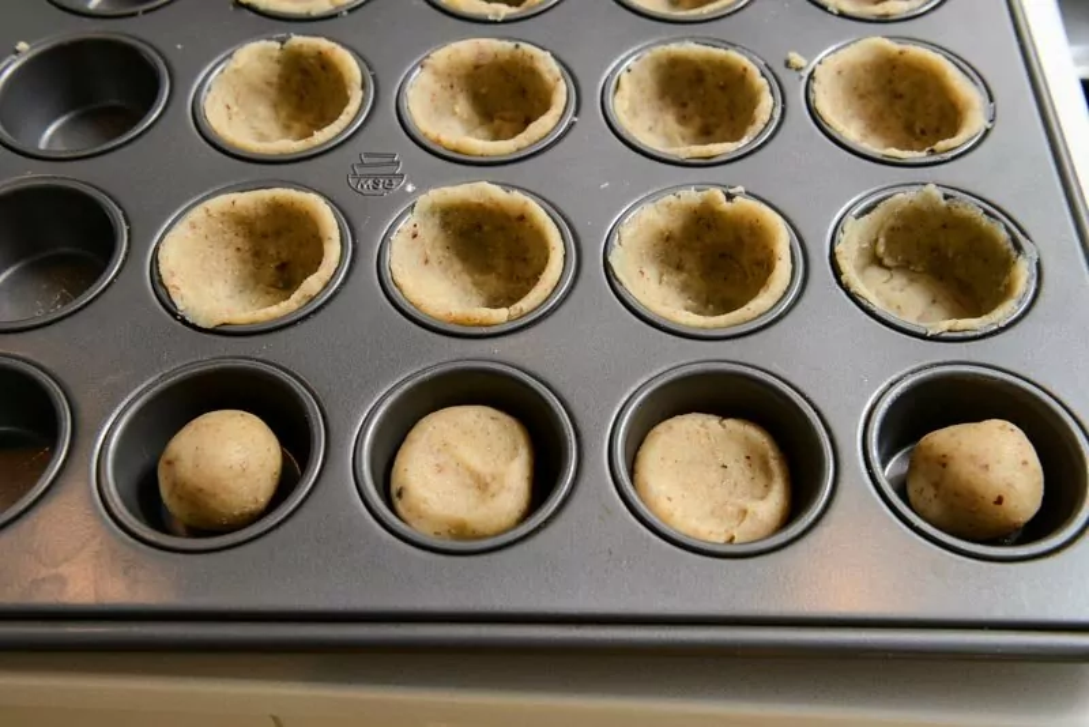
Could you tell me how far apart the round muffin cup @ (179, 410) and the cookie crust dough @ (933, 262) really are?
Around 17.2 cm, point to point.
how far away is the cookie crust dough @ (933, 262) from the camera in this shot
34.2 cm.
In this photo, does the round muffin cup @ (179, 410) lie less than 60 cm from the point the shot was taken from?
yes
